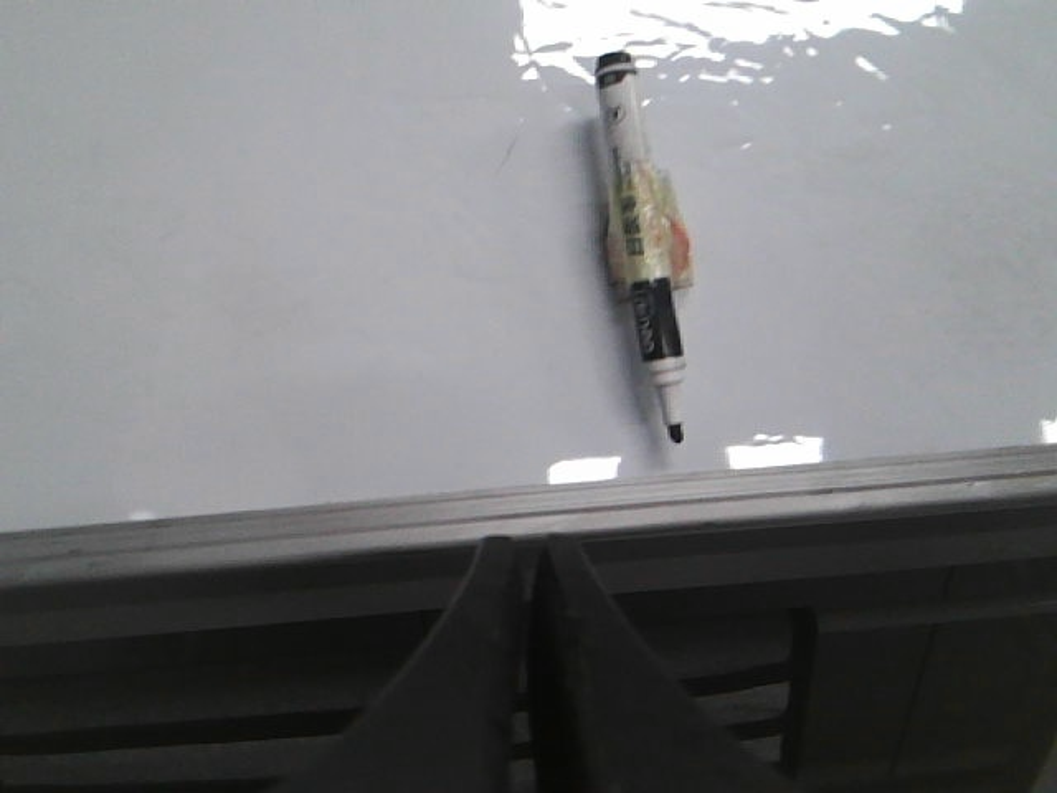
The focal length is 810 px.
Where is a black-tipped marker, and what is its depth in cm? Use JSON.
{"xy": [644, 245], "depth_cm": 27.8}
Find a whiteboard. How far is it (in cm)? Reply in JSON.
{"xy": [248, 248], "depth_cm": 29.0}
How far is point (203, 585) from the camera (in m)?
0.28
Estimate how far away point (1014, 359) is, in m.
0.31
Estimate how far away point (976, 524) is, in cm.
33.1
